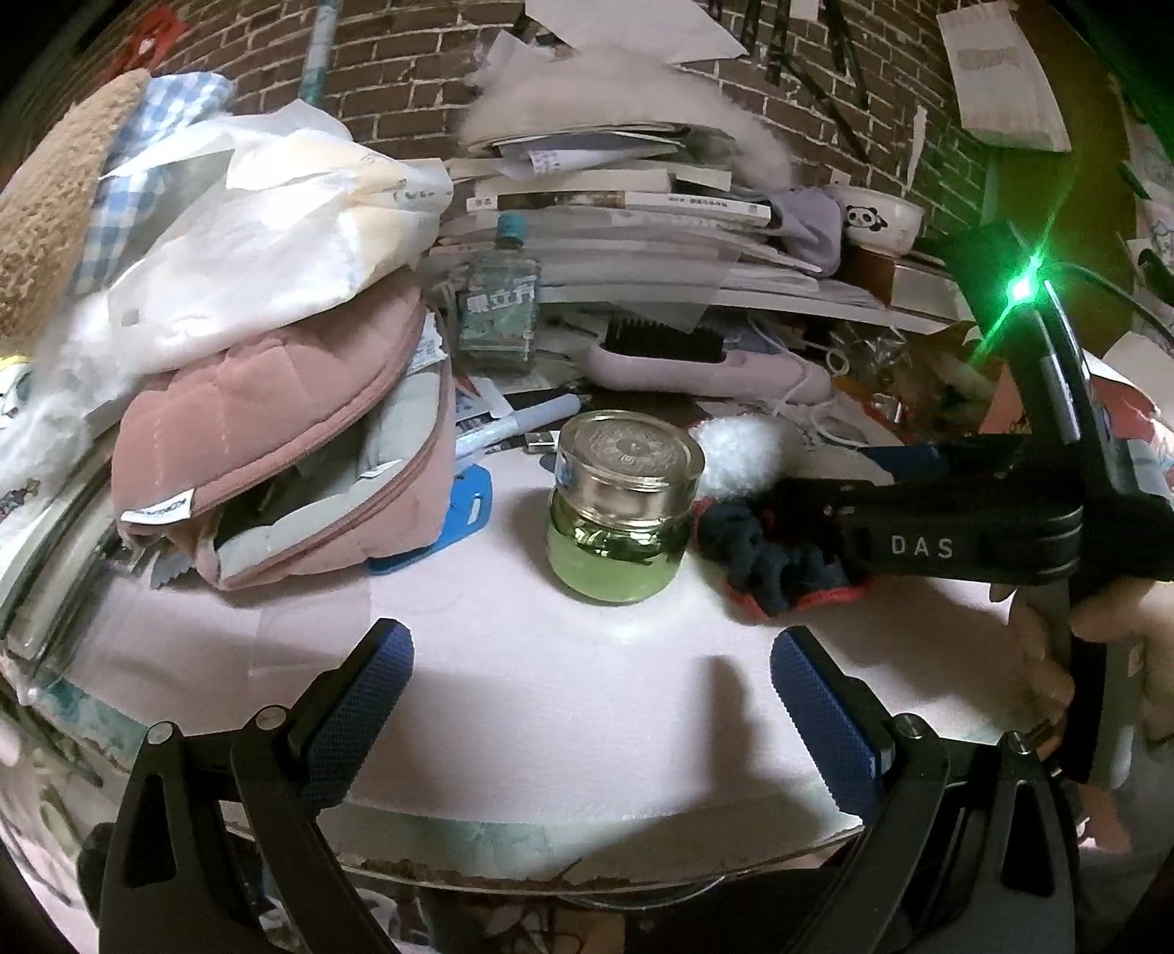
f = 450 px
| breadth of the gold lid | 4.0 cm |
| the panda bowl z-depth | 30.2 cm |
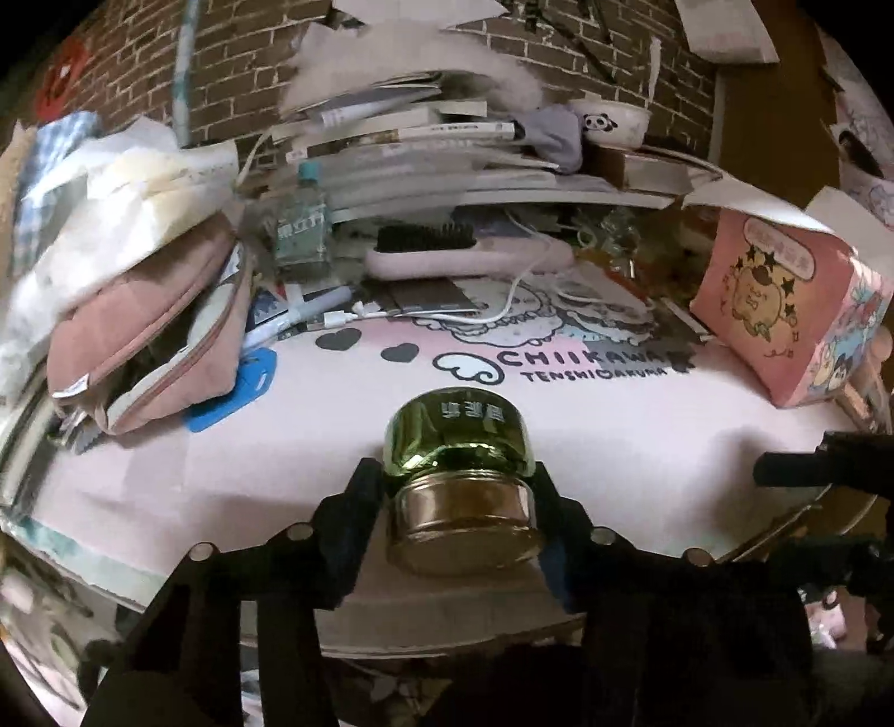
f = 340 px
| breadth of the gold-lidded jar | 4.2 cm |
| the panda bowl z-depth | 28.5 cm |
